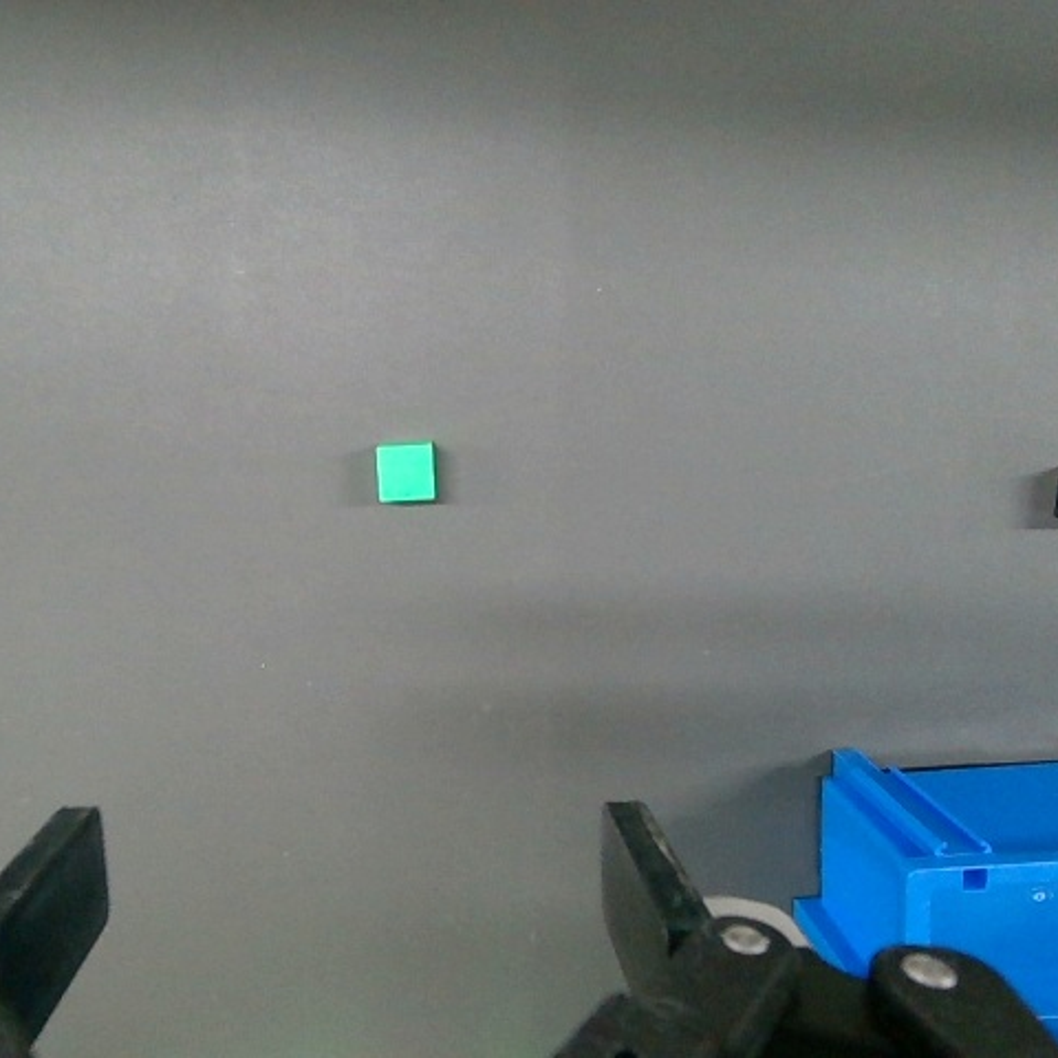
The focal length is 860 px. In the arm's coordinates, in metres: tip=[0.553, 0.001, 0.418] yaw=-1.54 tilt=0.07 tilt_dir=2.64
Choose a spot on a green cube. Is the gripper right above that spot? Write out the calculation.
Green cube: at (404, 472)
Going straight down, the gripper lands at: (416, 540)
Offset right in the image ≈ -0.007 m
Offset up in the image ≈ 0.047 m
Image right, in the arm's axes = (cos(yaw), sin(yaw)) = (cos(-1.54), sin(-1.54)) = (0.031, -1.000)
Image up, in the arm's axes = (-sin(yaw), cos(yaw)) = (1.000, 0.031)
Move = offset right × image right + offset up × image up = -0.007 × (0.031, -1.000) + 0.047 × (1.000, 0.031) = (0.047, 0.008) m
Target = tip + move = (0.553, 0.001) + (0.047, 0.008) = (0.600, 0.009) m
Distance to move = √(0.047² + 0.008²) = 0.048 m
Lined up (within 0.02 m)? 0.048 ≥ 0.02, so no
